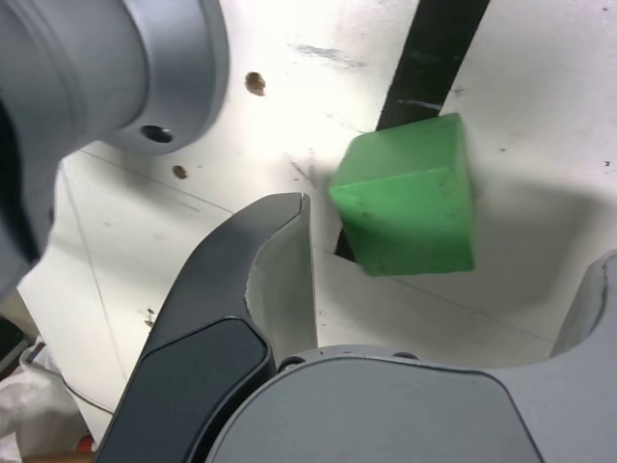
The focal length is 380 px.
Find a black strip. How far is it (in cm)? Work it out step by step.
Location: (432, 59)
Edges: (402, 51), (456, 75)
Apparent span = sqrt((456 - 402)^2 + (75 - 51)^2) = 59 px
Physical span ≈ 2.0 cm
Depth = focal length * physical span / apparent span = 380 * 2.0 / 59 = 12.9 cm
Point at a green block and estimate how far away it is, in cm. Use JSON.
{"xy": [407, 197], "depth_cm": 11.4}
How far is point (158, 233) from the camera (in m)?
0.236
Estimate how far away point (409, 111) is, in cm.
13.9
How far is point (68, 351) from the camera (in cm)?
43.4
